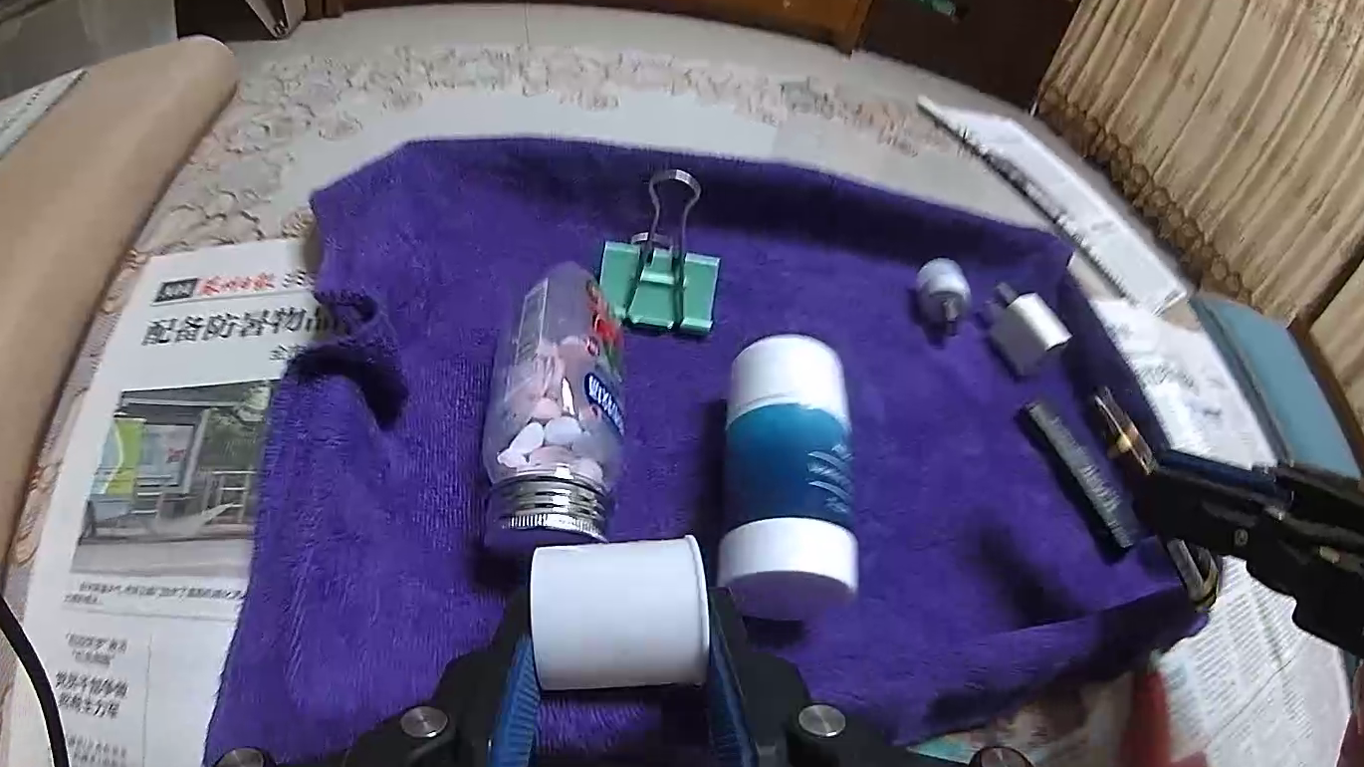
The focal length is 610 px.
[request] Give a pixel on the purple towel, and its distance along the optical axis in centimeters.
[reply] (391, 514), 14.7 centimeters
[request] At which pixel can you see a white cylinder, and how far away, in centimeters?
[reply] (618, 623), 10.1 centimeters
